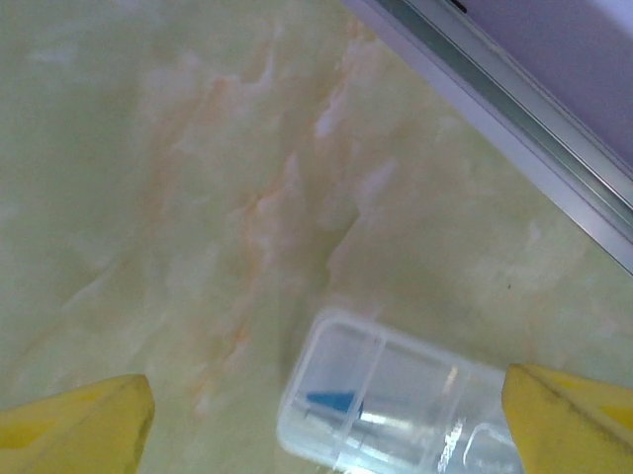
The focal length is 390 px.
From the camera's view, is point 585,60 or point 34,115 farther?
point 585,60

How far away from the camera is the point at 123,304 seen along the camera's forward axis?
121 mm

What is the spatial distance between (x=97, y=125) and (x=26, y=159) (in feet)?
0.079

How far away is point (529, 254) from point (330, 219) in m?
0.068

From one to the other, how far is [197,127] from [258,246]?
0.137ft

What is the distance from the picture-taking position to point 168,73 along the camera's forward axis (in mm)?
119

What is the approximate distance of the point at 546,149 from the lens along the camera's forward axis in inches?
5.57

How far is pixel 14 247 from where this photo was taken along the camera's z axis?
0.118 metres

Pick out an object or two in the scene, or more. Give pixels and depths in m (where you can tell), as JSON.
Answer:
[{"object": "metal rail", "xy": [495, 99], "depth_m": 0.139}, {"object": "clear compartment box", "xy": [396, 405]}]

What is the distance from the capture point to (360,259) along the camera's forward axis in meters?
0.125

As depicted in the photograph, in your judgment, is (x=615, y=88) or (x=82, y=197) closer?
(x=82, y=197)

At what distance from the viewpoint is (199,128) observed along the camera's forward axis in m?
0.120

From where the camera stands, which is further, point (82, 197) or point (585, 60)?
point (585, 60)

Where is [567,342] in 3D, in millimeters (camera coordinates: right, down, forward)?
(85, 36, 130)

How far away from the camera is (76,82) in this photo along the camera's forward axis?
0.117m

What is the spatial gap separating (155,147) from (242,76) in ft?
0.115

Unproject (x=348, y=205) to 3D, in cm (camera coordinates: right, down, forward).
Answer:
(0.9, -1.0, 12.4)

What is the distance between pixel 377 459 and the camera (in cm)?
12.7
